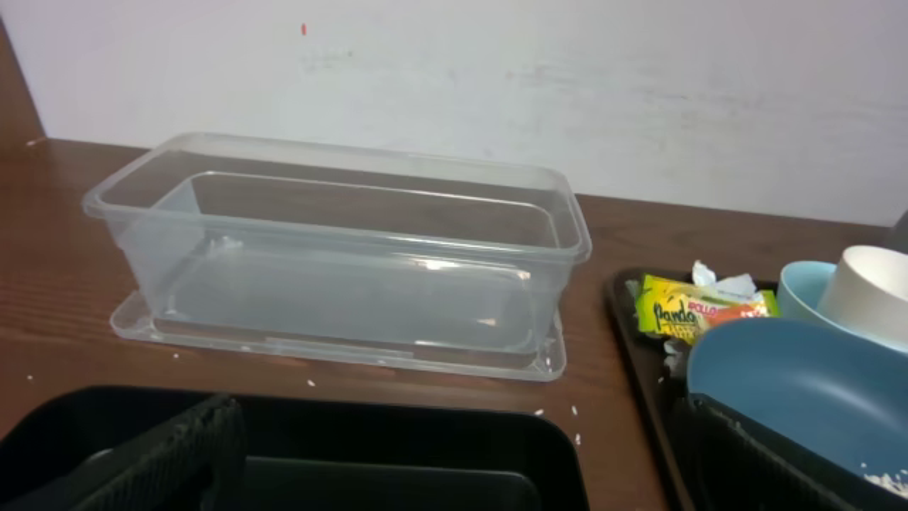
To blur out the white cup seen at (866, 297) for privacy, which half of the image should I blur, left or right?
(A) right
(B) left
A
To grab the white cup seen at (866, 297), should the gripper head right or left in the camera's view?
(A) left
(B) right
B
